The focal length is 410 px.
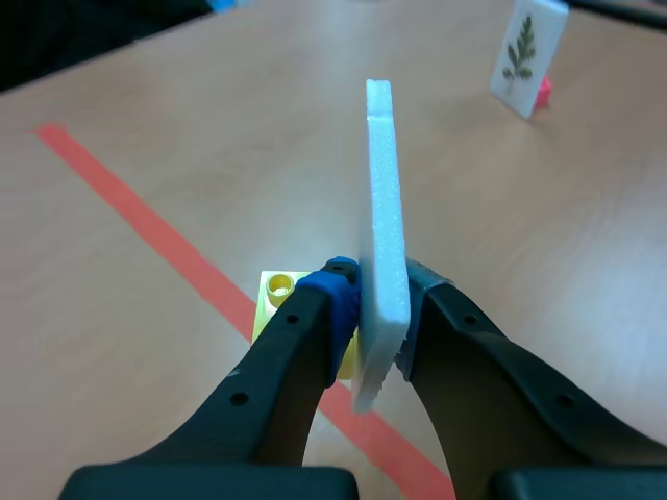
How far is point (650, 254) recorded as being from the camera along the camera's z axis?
0.254 m

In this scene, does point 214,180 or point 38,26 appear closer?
point 214,180

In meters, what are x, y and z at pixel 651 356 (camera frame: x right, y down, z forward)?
(0.169, 0.053, 0.217)

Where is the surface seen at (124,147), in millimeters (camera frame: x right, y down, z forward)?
(-173, -90, 331)

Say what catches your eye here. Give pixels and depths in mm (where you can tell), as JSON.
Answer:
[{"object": "yellow block", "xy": [276, 298]}, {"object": "white card", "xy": [381, 176], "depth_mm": 101}]

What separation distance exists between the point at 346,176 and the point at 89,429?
0.220 m

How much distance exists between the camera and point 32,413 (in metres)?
0.209

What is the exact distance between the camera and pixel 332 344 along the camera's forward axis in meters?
0.109

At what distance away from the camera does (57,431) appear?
20.3 cm

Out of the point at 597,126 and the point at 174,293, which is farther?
the point at 597,126

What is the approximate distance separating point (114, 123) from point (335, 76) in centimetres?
19.9

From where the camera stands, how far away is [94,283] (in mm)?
255

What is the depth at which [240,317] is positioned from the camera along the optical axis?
0.783 ft

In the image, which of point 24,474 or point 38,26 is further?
point 38,26

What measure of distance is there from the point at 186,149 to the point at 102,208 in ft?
0.256

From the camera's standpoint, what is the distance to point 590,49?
0.397m

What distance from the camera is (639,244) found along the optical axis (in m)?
0.259

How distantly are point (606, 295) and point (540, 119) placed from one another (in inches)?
6.66
